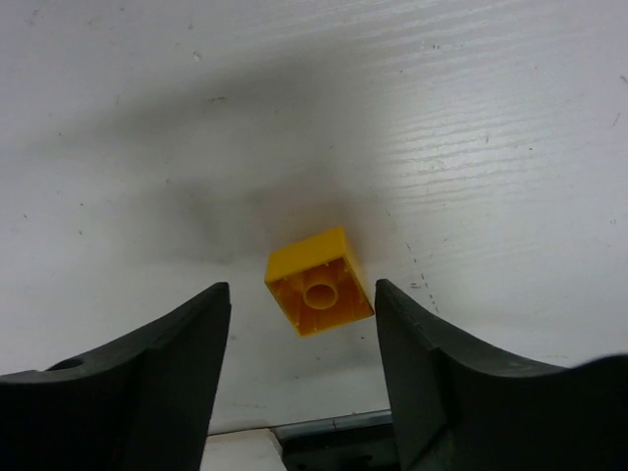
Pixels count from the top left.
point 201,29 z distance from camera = 11.7 centimetres
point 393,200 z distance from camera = 14.9 centimetres
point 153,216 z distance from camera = 15.1 centimetres
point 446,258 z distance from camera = 16.3 centimetres
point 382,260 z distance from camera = 16.3 centimetres
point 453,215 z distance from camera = 15.2 centimetres
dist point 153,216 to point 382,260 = 9.4 centimetres
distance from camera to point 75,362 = 7.6 centimetres
